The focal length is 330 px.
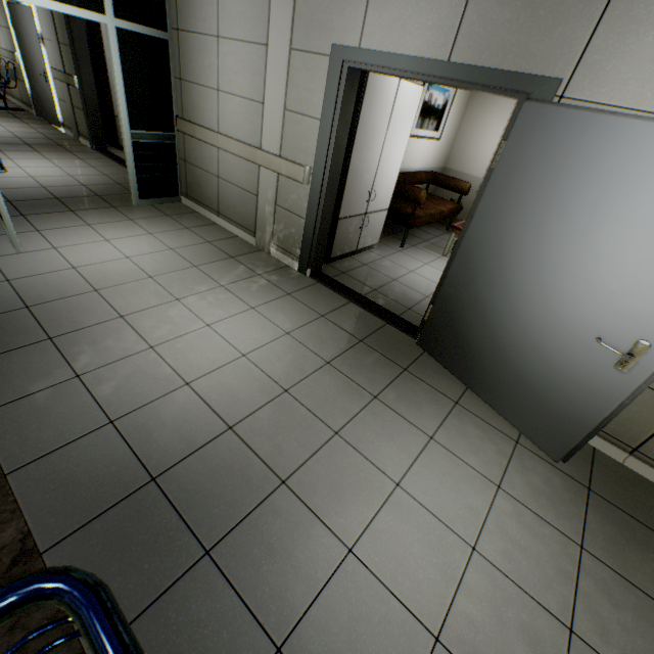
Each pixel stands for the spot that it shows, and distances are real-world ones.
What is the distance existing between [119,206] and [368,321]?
155 inches

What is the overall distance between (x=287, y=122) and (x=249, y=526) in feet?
11.9

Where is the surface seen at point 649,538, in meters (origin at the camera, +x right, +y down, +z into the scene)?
(2.04, 1.33, 2.07)

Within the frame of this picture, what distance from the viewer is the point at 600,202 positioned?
188 centimetres

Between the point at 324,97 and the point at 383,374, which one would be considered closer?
the point at 383,374

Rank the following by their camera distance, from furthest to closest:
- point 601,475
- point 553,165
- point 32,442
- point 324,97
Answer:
point 324,97 > point 601,475 > point 553,165 > point 32,442

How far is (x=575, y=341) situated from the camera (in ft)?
6.94

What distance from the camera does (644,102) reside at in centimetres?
184

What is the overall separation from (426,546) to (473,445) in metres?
0.88

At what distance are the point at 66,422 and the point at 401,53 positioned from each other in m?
3.48

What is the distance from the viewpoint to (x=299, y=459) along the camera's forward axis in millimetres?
2045

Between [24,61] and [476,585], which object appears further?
[24,61]

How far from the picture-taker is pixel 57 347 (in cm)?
239

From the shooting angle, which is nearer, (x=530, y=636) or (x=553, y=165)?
(x=530, y=636)

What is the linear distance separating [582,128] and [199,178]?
14.7ft

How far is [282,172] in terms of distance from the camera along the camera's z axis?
12.0ft

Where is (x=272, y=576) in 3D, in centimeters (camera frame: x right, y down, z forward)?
(-26, 118, 154)

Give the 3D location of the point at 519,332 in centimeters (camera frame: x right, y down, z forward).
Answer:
(141, 4, 240)

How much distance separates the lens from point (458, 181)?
6359 mm

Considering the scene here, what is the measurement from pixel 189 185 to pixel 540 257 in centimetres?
478

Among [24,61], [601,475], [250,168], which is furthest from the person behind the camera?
[24,61]

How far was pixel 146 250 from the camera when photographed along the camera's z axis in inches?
149

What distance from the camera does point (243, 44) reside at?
3.43 metres
